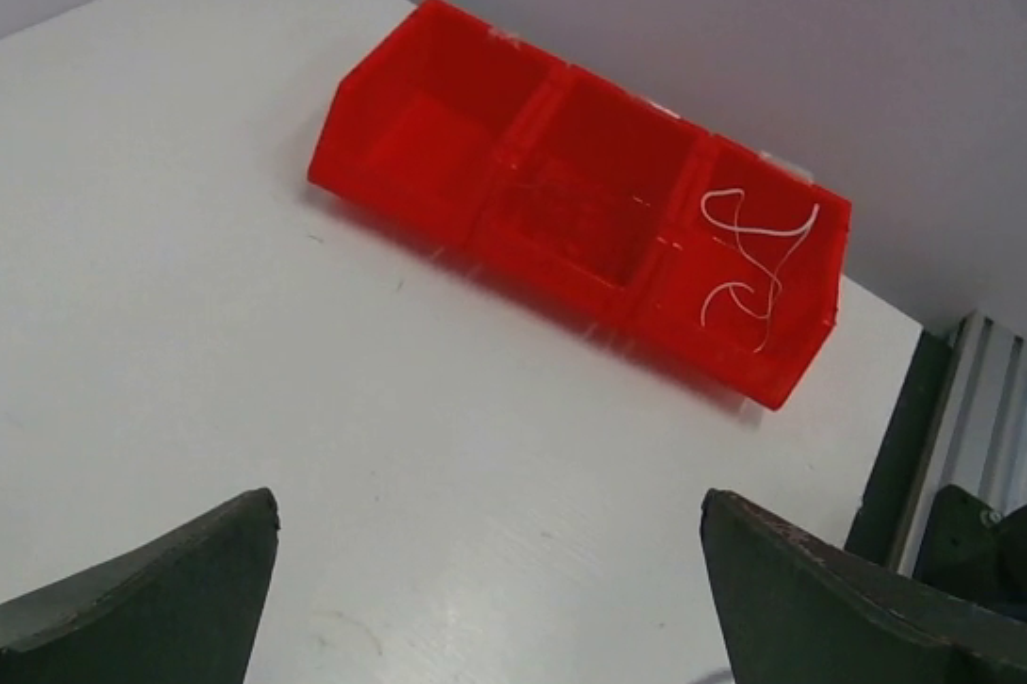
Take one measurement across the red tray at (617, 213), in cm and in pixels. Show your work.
Actual span ≈ 36.1 cm
Edge pixels: (341, 82), (833, 320)
Span in the image = √((833 − 341)² + (320 − 82)²) = 547 px
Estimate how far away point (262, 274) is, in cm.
48.5
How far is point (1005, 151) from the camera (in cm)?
55.7
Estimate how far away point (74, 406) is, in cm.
40.8
